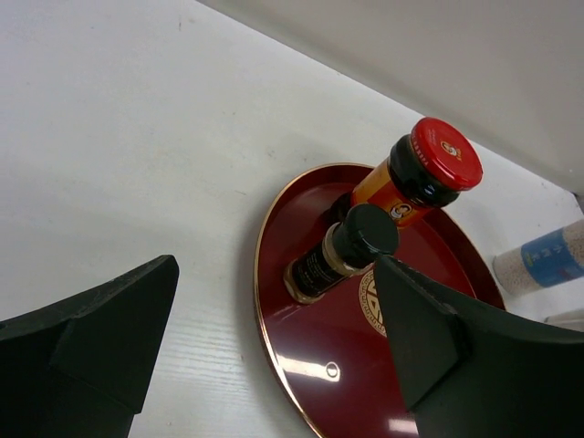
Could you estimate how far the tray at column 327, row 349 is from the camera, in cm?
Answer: 29.4
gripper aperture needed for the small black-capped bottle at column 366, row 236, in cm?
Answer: 3.5
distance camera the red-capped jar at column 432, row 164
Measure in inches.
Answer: 9.9
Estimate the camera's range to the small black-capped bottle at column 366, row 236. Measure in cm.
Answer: 22.5
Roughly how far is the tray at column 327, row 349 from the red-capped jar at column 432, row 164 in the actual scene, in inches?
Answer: 6.6
